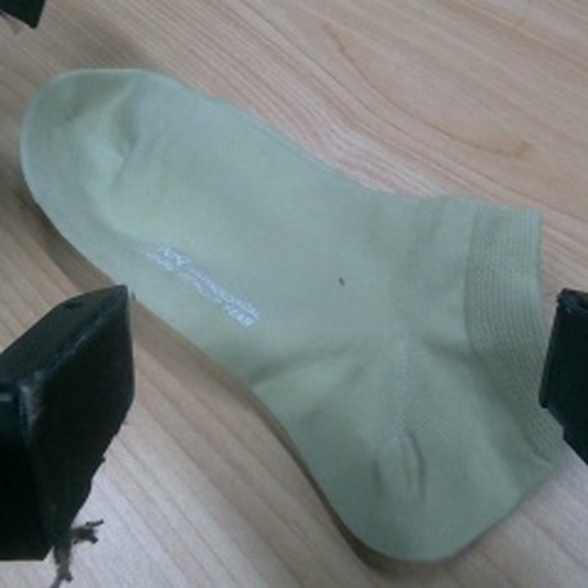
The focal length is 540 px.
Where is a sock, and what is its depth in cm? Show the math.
Location: (353, 291)
Edge pixels: (149, 71), (544, 477)
Size in pixels = √((544 - 149)² + (477 - 71)²) = 566 px
True size ≈ 18.1 cm
Distance from the camera = focal length · true size / size in pixels = 540 · 18.1 / 566 = 17.3 cm
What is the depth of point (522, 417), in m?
0.139
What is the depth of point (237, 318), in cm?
15.6
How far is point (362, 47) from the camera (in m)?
0.212
